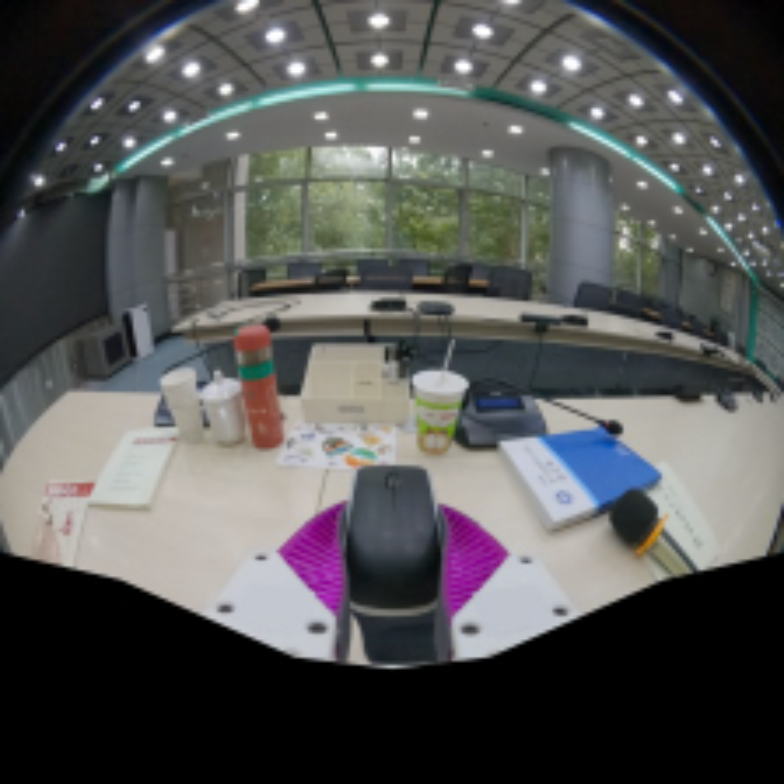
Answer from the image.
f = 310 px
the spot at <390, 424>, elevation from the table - 0.000 m.
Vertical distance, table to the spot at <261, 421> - 0.063 m.
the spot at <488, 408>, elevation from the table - 0.046 m.
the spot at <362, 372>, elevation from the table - 0.083 m.
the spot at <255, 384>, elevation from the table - 0.132 m.
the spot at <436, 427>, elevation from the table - 0.068 m.
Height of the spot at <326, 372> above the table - 0.082 m.
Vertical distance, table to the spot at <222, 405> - 0.095 m.
